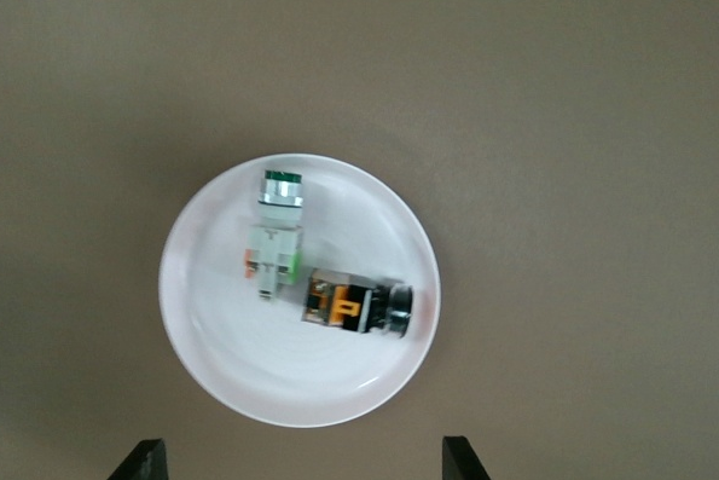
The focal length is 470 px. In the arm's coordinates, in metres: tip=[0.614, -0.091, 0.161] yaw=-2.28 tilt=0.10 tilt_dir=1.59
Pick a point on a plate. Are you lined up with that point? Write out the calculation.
Plate: pixel (285, 370)
Spot straight below the gripper: (331, 332)
Error right in the picture ≈ -0.036 m
Error up in the picture ≈ -0.039 m
Picture right, in the arm's axes = (cos(yaw), sin(yaw)) = (cos(-2.28), sin(-2.28)) = (-0.651, -0.759)
Picture up, in the arm's axes = (-sin(yaw), cos(yaw)) = (0.759, -0.651)
Move = error right · picture right + error up · picture up = -0.036 · (-0.651, -0.759) + (-0.039) · (0.759, -0.651) = (-0.006, 0.053) m
Goal = tip + move = (0.614, -0.091) + (-0.006, 0.053) = (0.608, -0.038) m
Distance to move = √((-0.006)² + 0.053²) = 0.053 m
Lined up (within 0.02 m)? 0.053 ≥ 0.02, so no
